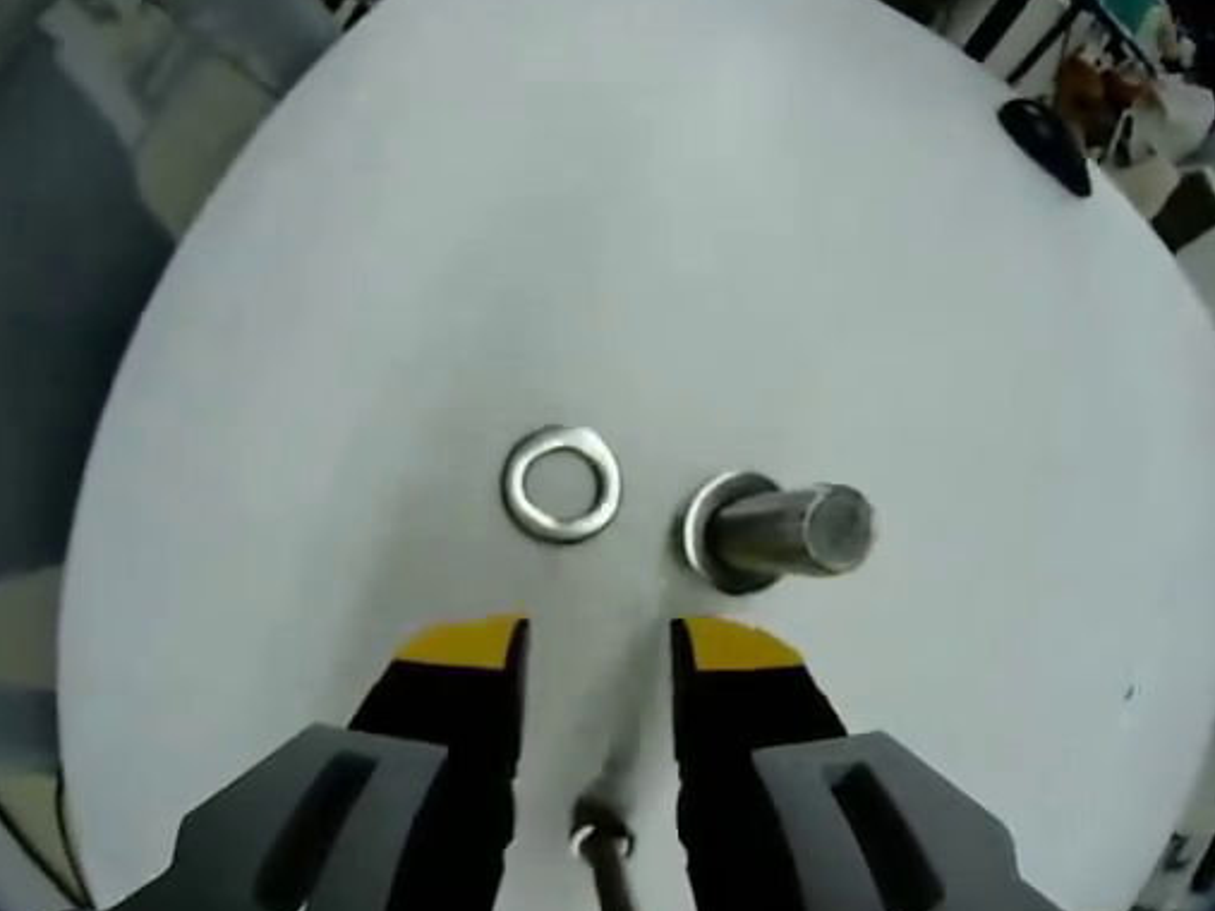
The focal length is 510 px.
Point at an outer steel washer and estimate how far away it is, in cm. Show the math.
Pixel: (559, 531)
Endpoints: (502, 485), (621, 485)
Span in pixels = 621 − 502 = 119 px
Real span ≈ 3.5 cm
Depth = focal length × real span ÷ span in pixels = 510 × 3.5 ÷ 119 = 15.0 cm
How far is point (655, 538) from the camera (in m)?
0.145
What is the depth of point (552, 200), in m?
0.174
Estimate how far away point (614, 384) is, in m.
0.157
